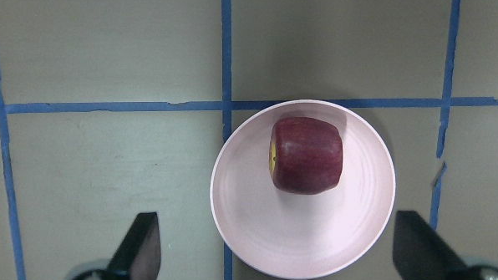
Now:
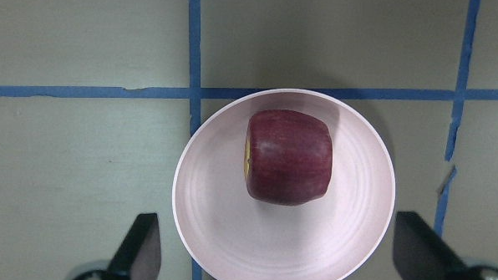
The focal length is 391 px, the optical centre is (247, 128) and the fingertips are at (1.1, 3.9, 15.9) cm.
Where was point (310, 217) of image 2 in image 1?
[324, 208]
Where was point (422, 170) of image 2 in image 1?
[417, 166]
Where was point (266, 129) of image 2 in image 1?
[289, 131]
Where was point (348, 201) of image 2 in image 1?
[356, 193]
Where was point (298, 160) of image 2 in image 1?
[316, 155]
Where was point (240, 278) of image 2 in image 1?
[265, 263]
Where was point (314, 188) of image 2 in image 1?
[329, 179]
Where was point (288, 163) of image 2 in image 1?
[308, 158]
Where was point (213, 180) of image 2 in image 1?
[242, 178]
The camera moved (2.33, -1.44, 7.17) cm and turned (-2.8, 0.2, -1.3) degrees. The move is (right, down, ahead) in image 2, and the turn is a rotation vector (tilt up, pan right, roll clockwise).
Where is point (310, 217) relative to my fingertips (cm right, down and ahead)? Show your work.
Match in image 1: (324, 208)
Lens distortion: small
Corrected for the turn = (324, 208) rotated by (2.8, -0.2, 1.3) degrees = (320, 190)
Disparity in y = 190 − 217 = -27 px
Pixels from centre = 190 − 128 = 62 px
Depth = (focal length × move down − pixels from centre × move ahead) / disparity = (391 × (-1.44) − 62 × 7.17) / (-27) = (-563.04 − 444.54) / (-27) = -1007.58 / (-27) = 37.3 cm
Right of the camera = (x − centre x) × depth / focal length = (310 − 247) × 37.3 / 391 = 6.0 cm
Down from the camera = (y − centre y) × depth / focal length = (217 − 128) × 37.3 / 391 = 8.5 cm
Offset = (right, down, depth) − fingertips = (6.0, 8.5, 37.3) − (1.1, 3.9, 15.9) = (4.9, 4.6, 21.4) cm
Between the fingers? no
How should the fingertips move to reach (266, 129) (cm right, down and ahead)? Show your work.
Match in image 1: (289, 131)
Lens distortion: small
Corrected for the turn = (289, 131) rotated by (2.8, -0.2, 1.3) degrees = (288, 113)
Disparity in x = 288 − 266 = 22 px
Pixels from centre = 288 − 247 = 41 px
Depth = (focal length × move right − pixels from centre × move ahead) / disparity = (391 × 2.33 − 41 × 7.17) / 22 = (911.03 − 293.97) / 22 = 617.06 / 22 = 28.0 cm
Right of the camera = (x − centre x) × depth / focal length = (266 − 247) × 28.0 / 391 = 1.4 cm
Down from the camera = (y − centre y) × depth / focal length = (129 − 128) × 28.0 / 391 = 0.1 cm
Offset = (right, down, depth) − fingertips = (1.4, 0.1, 28.0) − (1.1, 3.9, 15.9) = (0.3, -3.8, 12.1) cm
Between the fingers? no
